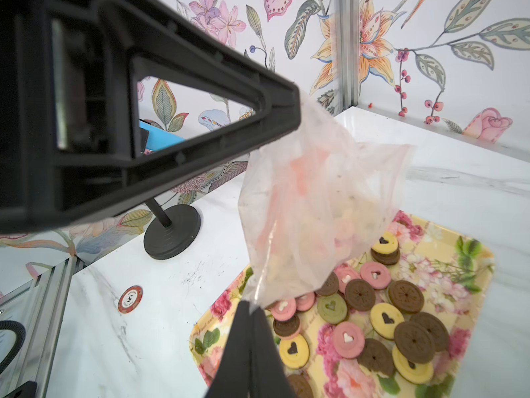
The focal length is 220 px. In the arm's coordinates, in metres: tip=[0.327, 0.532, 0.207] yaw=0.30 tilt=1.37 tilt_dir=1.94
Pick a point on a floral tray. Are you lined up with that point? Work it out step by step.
Floral tray: pixel (476, 262)
Going straight down, the gripper lands: below the image
Error right in the image ≈ 0.201 m
Error up in the image ≈ 0.103 m
Image right, in the arm's axes = (cos(yaw), sin(yaw)) = (cos(0.30), sin(0.30)) = (0.955, 0.296)
Image up, in the arm's axes = (-sin(yaw), cos(yaw)) = (-0.296, 0.955)
Move = error right * image right + error up * image up = 0.201 * (0.955, 0.296) + 0.103 * (-0.296, 0.955) = (0.161, 0.158) m
Target = tip + move = (0.327, 0.532) + (0.161, 0.158) = (0.488, 0.690) m
Distance to move = sqrt(0.161^2 + 0.158^2) = 0.226 m
Lined up (within 0.02 m)? 0.226 >= 0.02, so no
